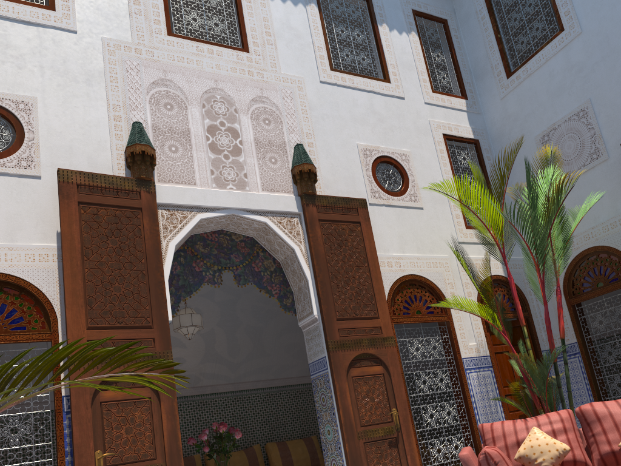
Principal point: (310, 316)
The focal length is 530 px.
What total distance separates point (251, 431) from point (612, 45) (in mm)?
4782

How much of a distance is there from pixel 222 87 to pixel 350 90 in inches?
47.3

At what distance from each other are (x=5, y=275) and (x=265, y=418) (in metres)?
3.42

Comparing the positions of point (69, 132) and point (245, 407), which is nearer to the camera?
point (69, 132)

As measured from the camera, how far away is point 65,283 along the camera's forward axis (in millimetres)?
2979

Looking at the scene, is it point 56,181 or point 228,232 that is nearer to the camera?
point 56,181

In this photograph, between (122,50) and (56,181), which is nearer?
(56,181)

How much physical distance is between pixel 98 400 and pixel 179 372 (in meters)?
0.72

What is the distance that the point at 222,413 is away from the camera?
5.66 m

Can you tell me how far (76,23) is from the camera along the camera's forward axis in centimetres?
360

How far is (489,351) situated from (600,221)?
4.51 ft

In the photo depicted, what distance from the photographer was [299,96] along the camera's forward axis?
14.1 feet

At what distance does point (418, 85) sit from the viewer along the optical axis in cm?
503

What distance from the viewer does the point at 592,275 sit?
4427 millimetres

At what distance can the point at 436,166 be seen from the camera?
483 centimetres

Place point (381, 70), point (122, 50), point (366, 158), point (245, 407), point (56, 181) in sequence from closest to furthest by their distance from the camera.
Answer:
point (56, 181)
point (122, 50)
point (366, 158)
point (381, 70)
point (245, 407)

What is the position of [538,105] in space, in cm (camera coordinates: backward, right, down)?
(-480, 206, -190)

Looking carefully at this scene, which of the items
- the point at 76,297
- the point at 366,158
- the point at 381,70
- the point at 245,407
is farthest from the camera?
the point at 245,407

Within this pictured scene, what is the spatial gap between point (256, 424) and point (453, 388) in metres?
2.36

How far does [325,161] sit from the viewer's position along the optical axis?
425cm

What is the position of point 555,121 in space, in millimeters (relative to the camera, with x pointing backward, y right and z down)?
(-4645, 2145, -1712)

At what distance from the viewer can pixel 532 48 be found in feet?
23.1

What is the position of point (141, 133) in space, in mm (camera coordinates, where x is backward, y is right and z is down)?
(-3474, -1104, -1201)
